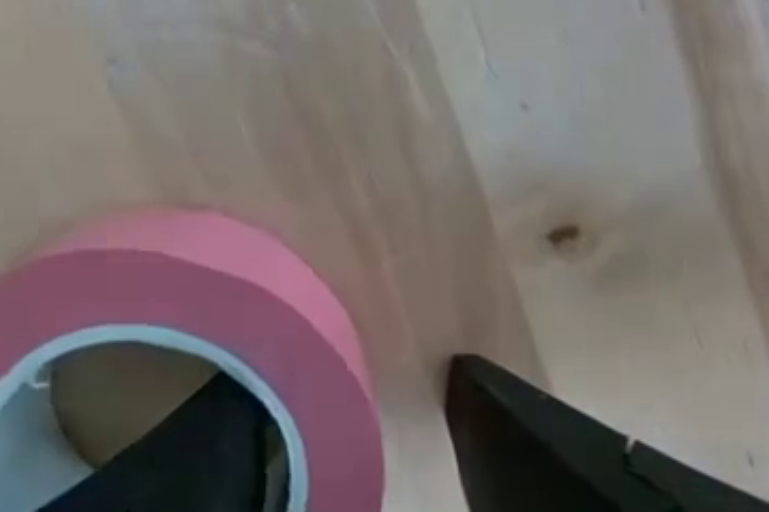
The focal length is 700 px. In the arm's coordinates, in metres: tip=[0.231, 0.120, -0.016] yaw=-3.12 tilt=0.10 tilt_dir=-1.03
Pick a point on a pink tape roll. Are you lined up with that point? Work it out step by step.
Pink tape roll: pixel (168, 277)
Spot straight below the gripper: (376, 394)
Error right in the picture ~ -0.026 m
Error up in the picture ~ 0.025 m
Picture right, in the arm's axes = (cos(yaw), sin(yaw)) = (cos(-3.12), sin(-3.12)) = (-1.000, -0.022)
Picture up, in the arm's axes = (-sin(yaw), cos(yaw)) = (0.022, -1.000)
Move = error right * picture right + error up * picture up = -0.026 * (-1.000, -0.022) + 0.025 * (0.022, -1.000) = (0.027, -0.024) m
Goal = tip + move = (0.231, 0.120) + (0.027, -0.024) = (0.258, 0.096) m
Length of the move = sqrt(0.027**2 + (-0.024)**2) = 0.036 m
Lined up (within 0.02 m)? 0.036 >= 0.02, so no
